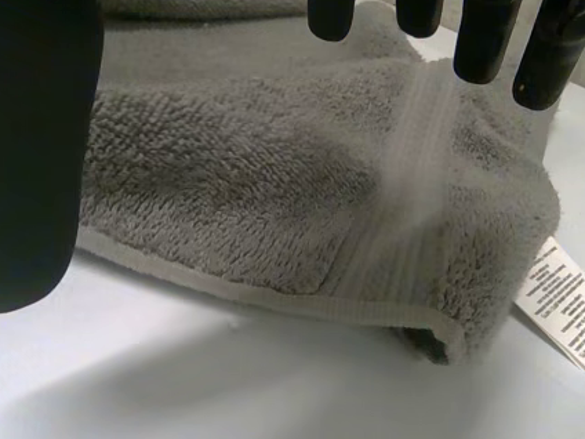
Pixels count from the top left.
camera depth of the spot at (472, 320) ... 18cm.
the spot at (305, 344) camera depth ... 17cm.
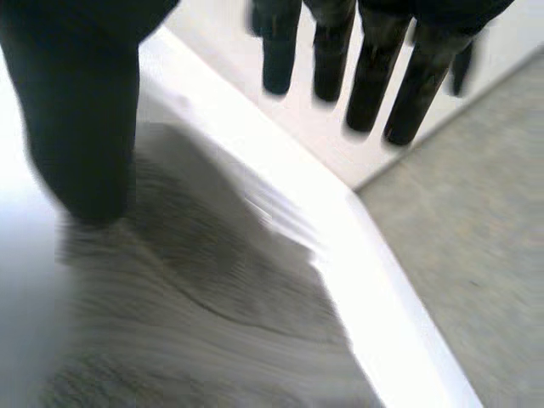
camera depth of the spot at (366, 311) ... 41cm.
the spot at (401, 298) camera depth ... 57cm.
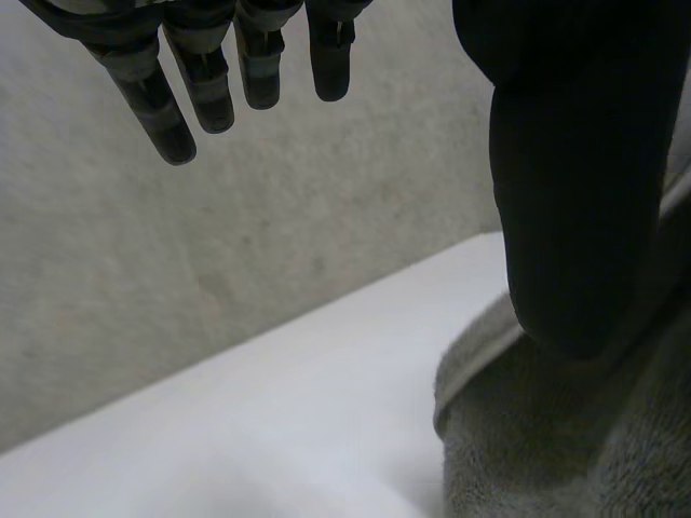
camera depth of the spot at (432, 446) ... 32cm.
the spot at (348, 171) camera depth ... 76cm.
